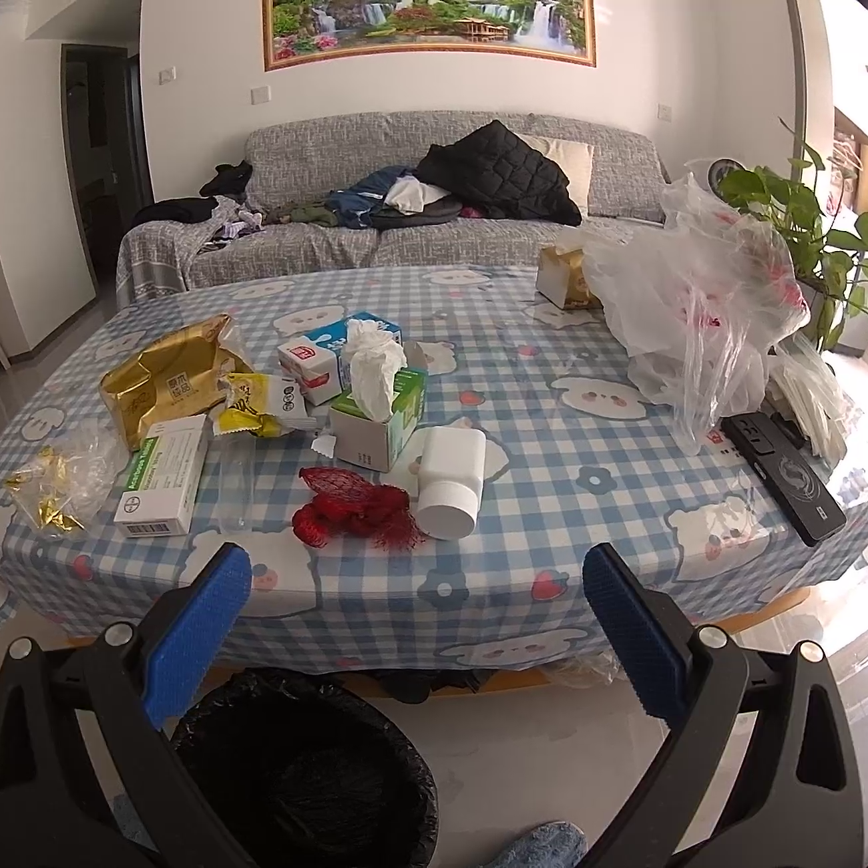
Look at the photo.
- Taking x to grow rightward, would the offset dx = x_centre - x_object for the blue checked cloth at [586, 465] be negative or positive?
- Negative
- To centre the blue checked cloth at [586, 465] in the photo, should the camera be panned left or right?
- Right
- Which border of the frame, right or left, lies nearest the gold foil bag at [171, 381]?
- Left
